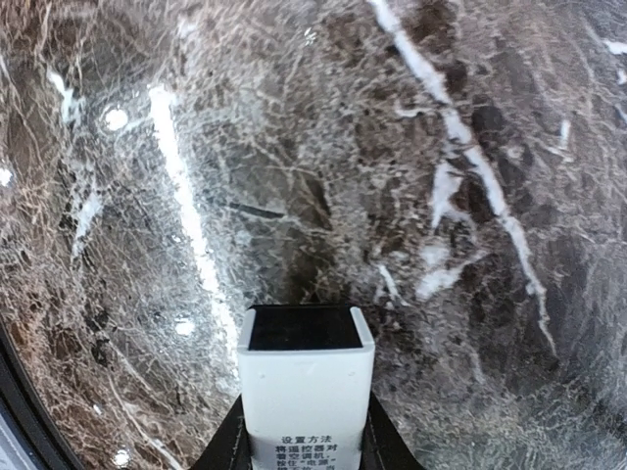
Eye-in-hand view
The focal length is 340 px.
<question>distance from camera to the spot at 40,405? Tell me briefly.</question>
<answer>About 4.9 inches.</answer>
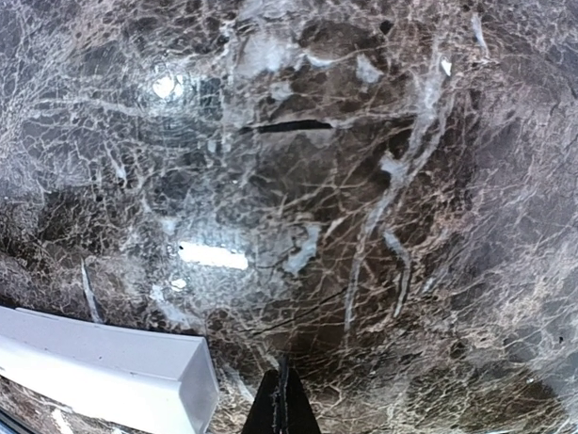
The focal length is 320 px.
<question>distance from camera to the spot at 258,156? Tell me briefly.</question>
<answer>About 3.0 inches.</answer>
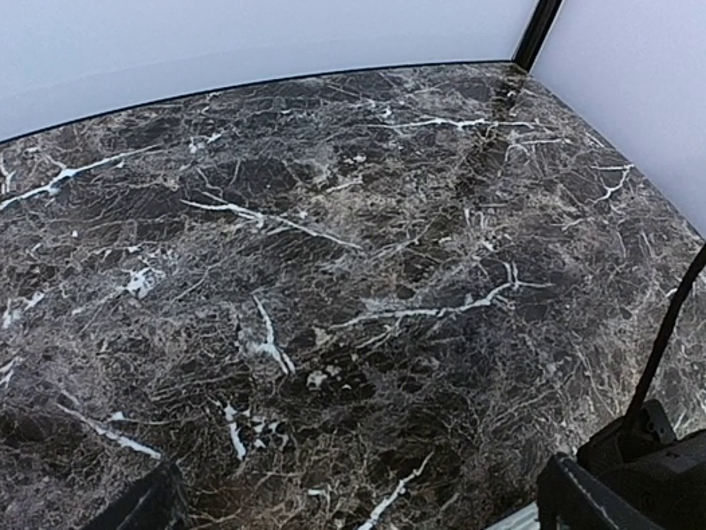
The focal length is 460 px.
<question>distance from camera to the spot at 540,192? Tell me briefly.</question>
<answer>About 20.5 inches.</answer>
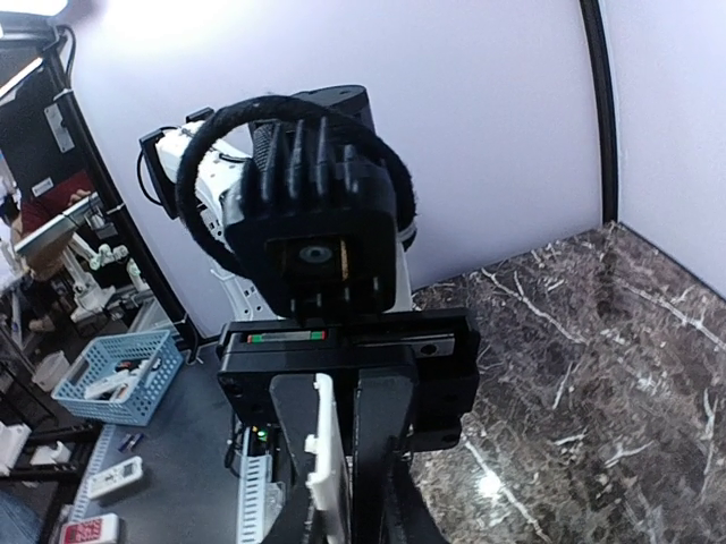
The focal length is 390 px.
<question>distance from camera to the spot at 134,149? Tell me briefly.</question>
<answer>About 24.3 inches.</answer>
